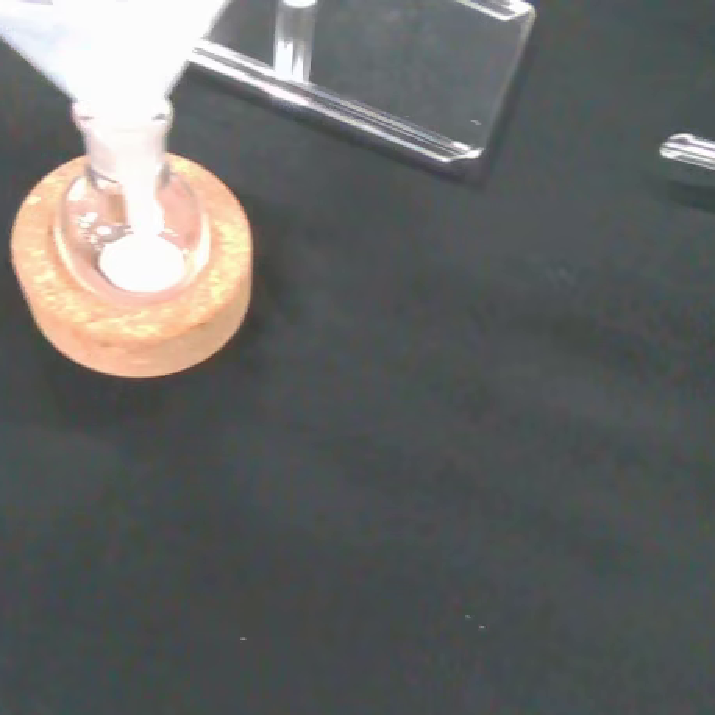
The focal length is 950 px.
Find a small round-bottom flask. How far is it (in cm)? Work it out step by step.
Pixel: (131, 233)
Opposite edges: (59, 205), (199, 200)
Span in pixels = √((199 - 59)² + (205 - 200)²) = 140 px
Actual span ≈ 4.7 cm
Distance = focal length × actual span / span in pixels = 950 × 4.7 / 140 = 31.9 cm
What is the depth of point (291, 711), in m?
0.300
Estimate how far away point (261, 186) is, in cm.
38.3
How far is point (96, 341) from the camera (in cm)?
31.7
